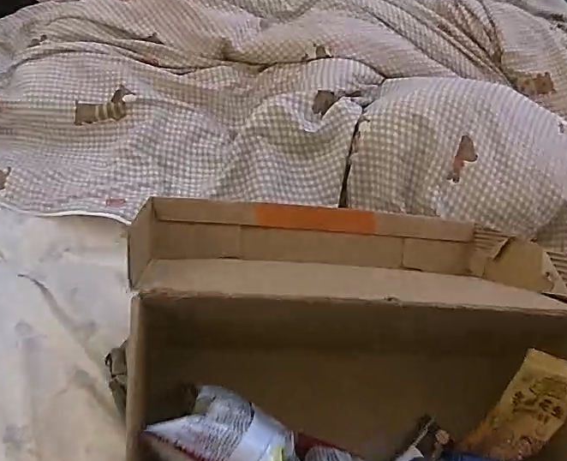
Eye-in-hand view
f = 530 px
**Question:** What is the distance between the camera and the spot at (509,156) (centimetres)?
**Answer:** Its depth is about 48.5 cm.

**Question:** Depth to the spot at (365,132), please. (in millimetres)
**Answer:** About 526 mm from the camera.

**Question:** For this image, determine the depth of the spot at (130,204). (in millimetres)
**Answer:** Looks like 507 mm.

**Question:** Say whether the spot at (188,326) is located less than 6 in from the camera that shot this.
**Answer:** No.

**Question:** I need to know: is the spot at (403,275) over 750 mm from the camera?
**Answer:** No.

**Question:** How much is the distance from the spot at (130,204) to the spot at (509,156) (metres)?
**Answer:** Roughly 0.378 m in a straight line.

